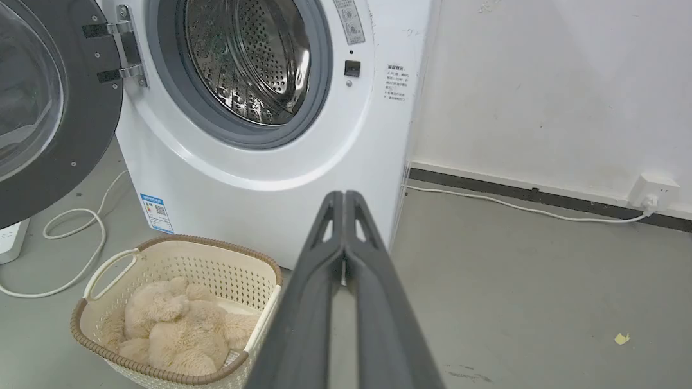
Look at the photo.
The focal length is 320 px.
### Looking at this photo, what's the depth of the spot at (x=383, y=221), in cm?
56.0

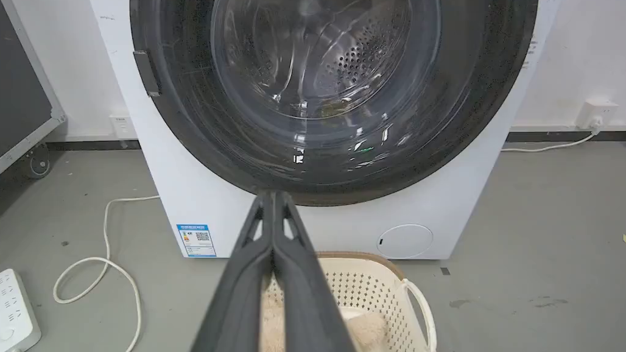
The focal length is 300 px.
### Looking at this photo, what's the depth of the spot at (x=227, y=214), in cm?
58.6

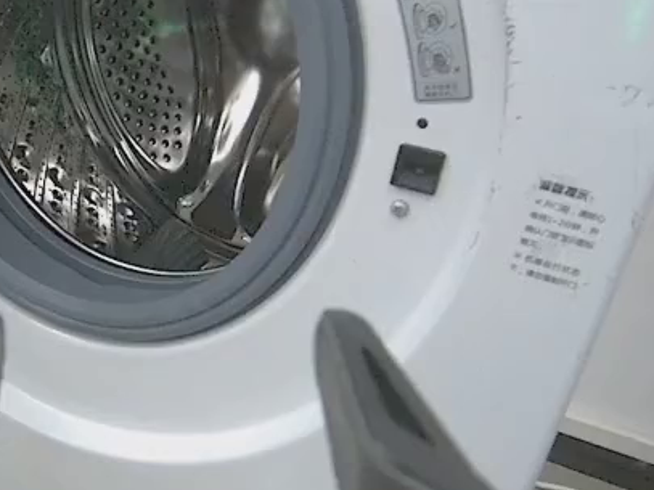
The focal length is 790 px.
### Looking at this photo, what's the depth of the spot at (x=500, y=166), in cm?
37.8

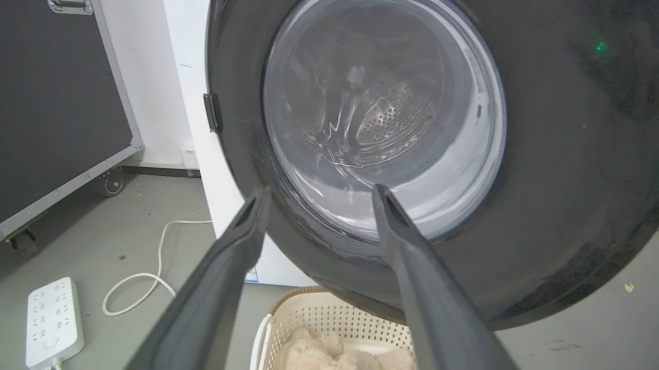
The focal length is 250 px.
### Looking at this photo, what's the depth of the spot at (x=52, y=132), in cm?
74.4

